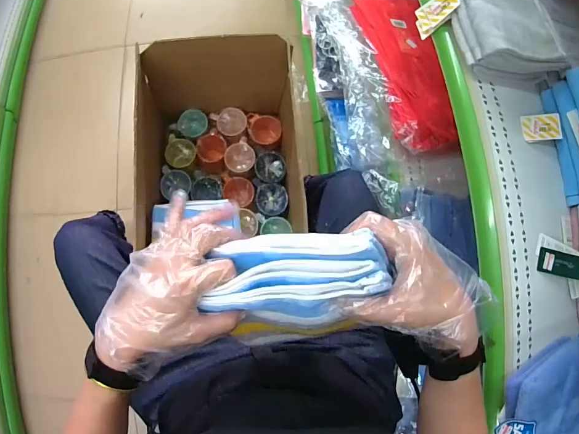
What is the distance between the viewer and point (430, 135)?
0.710 meters

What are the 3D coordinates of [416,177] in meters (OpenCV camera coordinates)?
(0.261, -0.080, 0.751)

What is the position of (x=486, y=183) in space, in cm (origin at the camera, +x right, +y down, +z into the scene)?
(26.9, -4.5, 46.9)

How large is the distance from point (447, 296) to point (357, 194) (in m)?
0.391

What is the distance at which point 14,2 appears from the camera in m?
0.942

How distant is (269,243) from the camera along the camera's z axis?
305 millimetres

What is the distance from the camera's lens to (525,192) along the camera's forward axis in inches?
18.69

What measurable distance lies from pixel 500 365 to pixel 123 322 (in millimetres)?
460

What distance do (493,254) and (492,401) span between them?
0.201 metres

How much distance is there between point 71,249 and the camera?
1.833ft

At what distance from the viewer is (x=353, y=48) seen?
727 mm

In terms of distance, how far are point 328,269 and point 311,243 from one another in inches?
0.95

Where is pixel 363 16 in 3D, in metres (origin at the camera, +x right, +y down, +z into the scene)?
(0.168, -0.437, 0.745)

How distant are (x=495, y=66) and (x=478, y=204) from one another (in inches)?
7.65

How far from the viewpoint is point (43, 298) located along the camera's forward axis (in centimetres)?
97.9

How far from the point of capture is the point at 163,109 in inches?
38.84

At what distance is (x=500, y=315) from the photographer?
440mm
